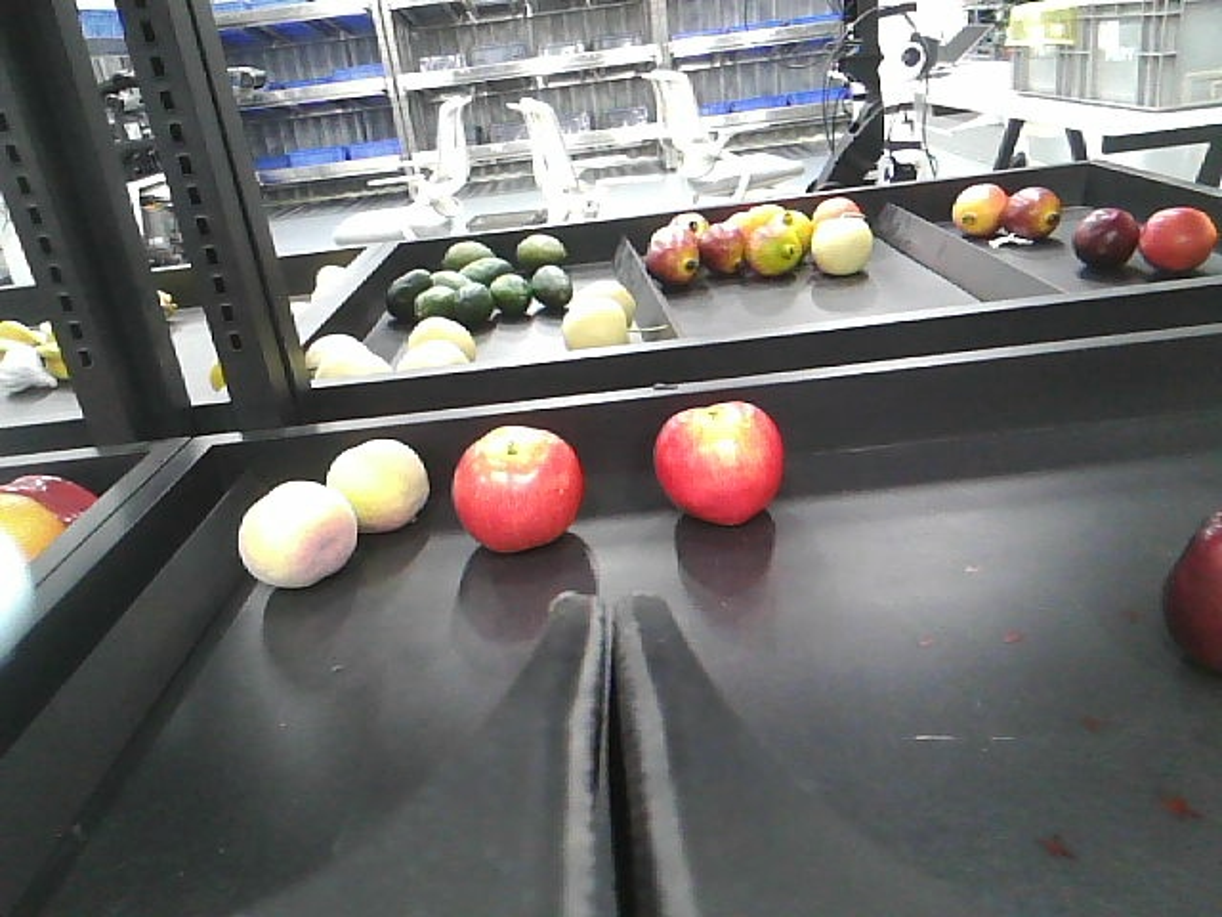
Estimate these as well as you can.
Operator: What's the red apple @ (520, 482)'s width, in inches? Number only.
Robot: 3.8
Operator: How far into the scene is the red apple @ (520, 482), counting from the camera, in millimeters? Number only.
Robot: 686
